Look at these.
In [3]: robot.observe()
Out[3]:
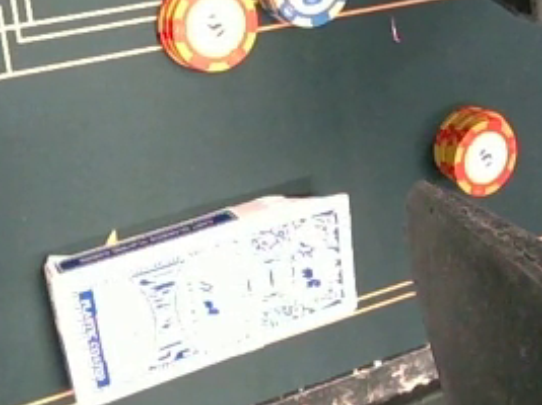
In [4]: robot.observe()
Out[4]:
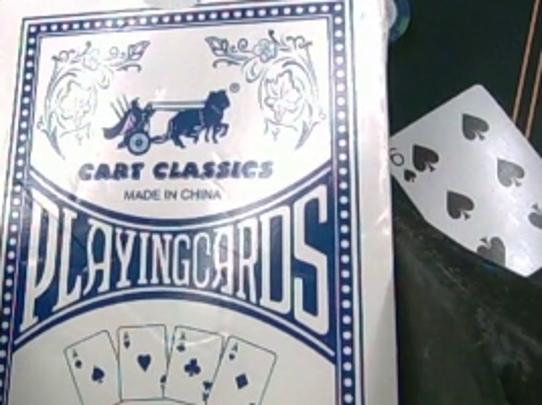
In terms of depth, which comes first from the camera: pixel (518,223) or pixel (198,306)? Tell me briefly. Closer: pixel (198,306)
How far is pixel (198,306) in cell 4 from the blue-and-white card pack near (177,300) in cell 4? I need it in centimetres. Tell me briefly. About 0.3 centimeters, straight-line.
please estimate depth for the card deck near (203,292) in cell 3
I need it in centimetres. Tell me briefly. It's about 36.3 centimeters away.
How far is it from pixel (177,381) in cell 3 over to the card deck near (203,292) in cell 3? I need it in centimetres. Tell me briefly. Straight line: 5.8 centimeters.
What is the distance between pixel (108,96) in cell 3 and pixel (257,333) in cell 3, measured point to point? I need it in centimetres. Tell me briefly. approx 13.3 centimeters
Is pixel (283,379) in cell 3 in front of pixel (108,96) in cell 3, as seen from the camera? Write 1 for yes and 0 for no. 0
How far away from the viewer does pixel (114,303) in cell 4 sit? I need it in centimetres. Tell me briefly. That's 11.6 centimeters.
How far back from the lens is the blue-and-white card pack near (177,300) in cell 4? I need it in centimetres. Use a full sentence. The blue-and-white card pack near (177,300) in cell 4 sits about 11.5 centimeters away.
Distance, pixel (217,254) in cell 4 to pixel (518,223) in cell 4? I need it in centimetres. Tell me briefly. Roughly 30.4 centimeters.
